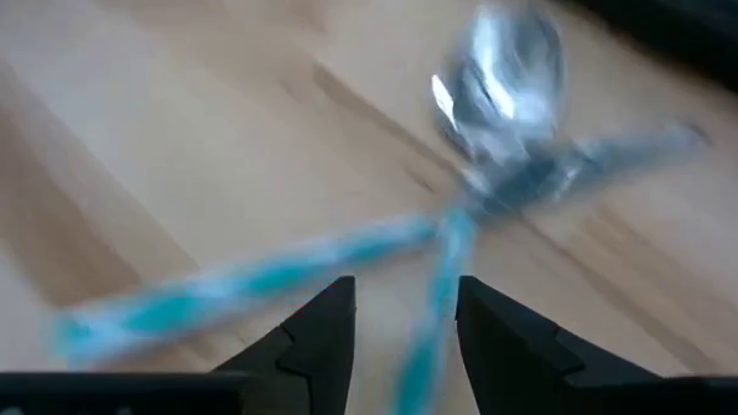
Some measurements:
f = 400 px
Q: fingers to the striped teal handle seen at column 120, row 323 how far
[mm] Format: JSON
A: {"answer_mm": 89}
